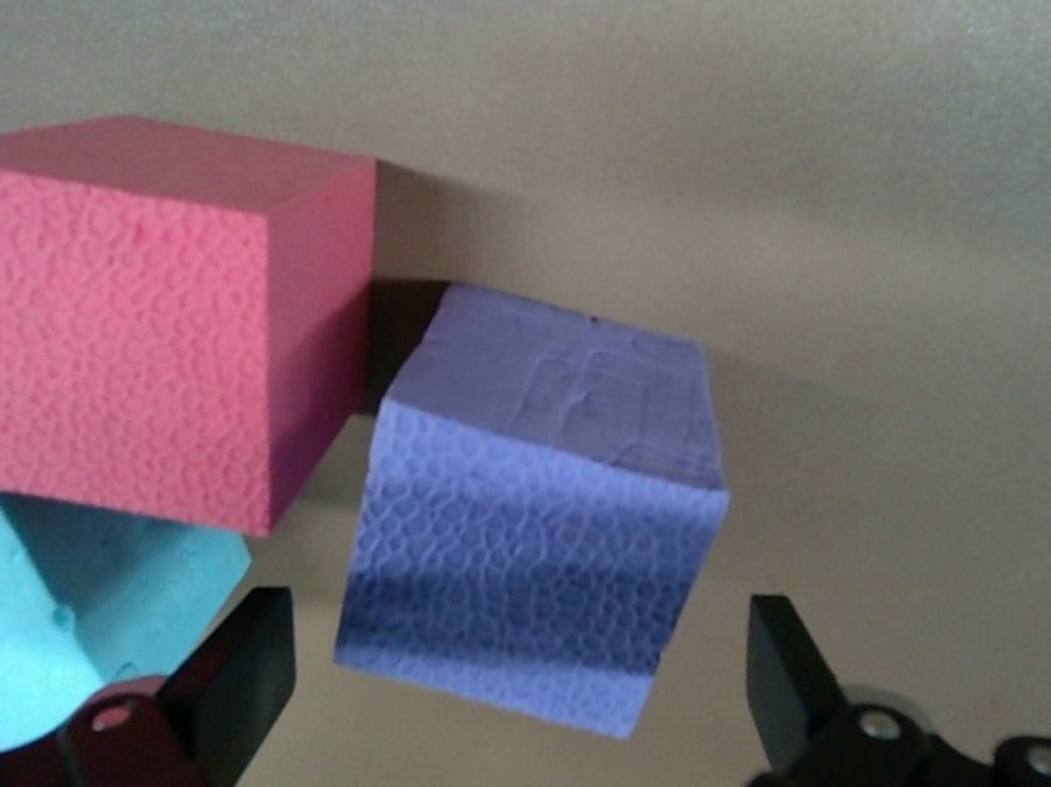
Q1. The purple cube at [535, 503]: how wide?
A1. Approximately 5.8 centimetres

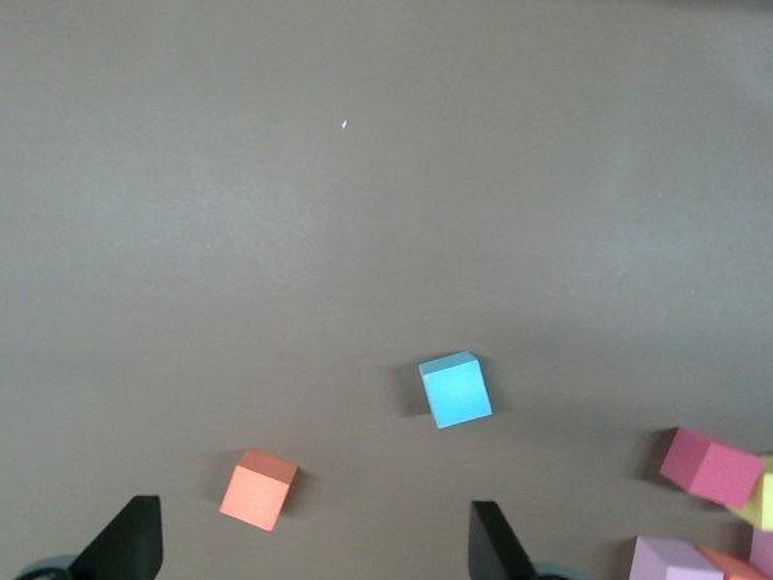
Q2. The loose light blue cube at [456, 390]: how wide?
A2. Approximately 6.5 centimetres

